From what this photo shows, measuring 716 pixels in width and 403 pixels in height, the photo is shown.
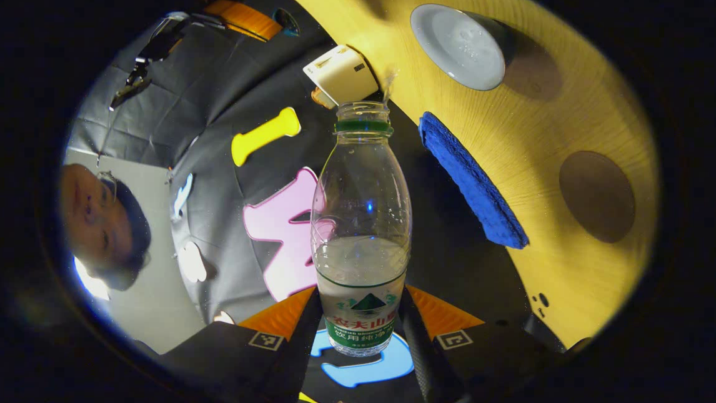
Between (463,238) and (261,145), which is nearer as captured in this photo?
(463,238)

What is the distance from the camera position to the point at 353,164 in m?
0.094

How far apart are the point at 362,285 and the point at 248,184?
1.930 ft

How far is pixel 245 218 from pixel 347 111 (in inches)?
22.03

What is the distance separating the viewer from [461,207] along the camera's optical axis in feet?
1.379

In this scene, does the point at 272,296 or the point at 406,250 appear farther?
the point at 272,296

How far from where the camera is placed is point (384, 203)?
0.094 metres

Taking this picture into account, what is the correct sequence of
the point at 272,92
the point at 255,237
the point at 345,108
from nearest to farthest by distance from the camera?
the point at 345,108
the point at 255,237
the point at 272,92

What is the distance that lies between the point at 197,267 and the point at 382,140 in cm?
93.9

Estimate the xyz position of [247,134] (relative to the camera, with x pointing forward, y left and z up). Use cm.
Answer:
(61.2, 39.9, 26.9)

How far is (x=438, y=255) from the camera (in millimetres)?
404

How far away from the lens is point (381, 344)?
11.8cm

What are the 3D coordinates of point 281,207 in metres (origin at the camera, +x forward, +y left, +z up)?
(0.507, 0.201, -0.018)

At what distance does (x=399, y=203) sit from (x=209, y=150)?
2.912ft

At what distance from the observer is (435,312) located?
94 mm

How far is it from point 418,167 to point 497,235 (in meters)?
0.249

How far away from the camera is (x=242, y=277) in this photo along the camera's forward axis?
0.509m

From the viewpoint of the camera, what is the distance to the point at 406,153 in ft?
1.539

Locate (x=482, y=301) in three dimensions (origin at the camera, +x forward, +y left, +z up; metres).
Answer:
(0.350, -0.290, -0.269)

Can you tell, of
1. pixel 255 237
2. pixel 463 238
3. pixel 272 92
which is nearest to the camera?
pixel 463 238

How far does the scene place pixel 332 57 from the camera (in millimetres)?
363

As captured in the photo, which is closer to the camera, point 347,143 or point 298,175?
point 347,143

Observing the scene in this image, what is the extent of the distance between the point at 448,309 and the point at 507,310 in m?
0.464
